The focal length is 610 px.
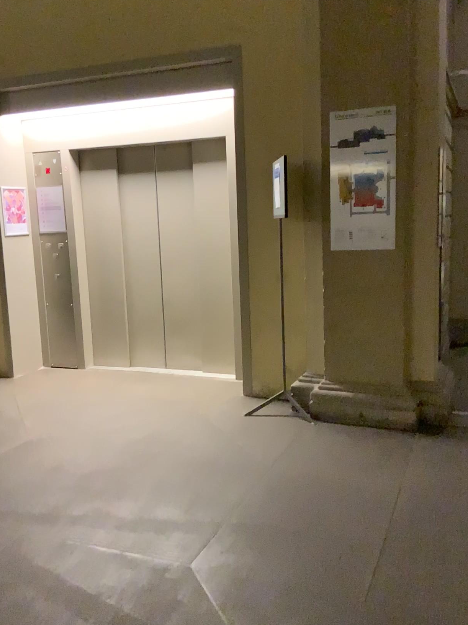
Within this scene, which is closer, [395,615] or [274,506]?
[395,615]

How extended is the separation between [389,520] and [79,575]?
4.58 feet

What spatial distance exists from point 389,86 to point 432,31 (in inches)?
17.5

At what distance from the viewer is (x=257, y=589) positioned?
236cm

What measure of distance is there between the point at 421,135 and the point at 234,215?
1.51m

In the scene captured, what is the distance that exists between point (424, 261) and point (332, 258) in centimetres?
61

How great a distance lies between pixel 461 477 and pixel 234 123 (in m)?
2.95

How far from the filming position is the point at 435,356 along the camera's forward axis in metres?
4.23

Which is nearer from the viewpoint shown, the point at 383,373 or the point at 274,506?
the point at 274,506

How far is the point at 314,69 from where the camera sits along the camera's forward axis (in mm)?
4282

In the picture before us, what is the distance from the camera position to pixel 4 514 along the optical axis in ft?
9.97

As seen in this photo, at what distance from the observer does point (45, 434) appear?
13.5 feet

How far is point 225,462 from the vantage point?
357 centimetres

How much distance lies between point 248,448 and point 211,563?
126 centimetres

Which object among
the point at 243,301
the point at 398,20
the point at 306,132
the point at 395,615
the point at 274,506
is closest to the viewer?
the point at 395,615

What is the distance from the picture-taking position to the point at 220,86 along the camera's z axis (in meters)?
4.77

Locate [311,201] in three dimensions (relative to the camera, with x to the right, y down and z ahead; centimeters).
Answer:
(54, -77, 422)

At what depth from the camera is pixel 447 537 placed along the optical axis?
2692 millimetres

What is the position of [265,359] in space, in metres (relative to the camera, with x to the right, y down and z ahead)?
(0.25, 0.37, 4.77)

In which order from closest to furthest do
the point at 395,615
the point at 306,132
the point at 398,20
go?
1. the point at 395,615
2. the point at 398,20
3. the point at 306,132

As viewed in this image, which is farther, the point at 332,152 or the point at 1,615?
the point at 332,152

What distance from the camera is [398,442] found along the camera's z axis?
3784mm

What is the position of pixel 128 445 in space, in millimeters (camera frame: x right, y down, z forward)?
(-669, 840, 3875)
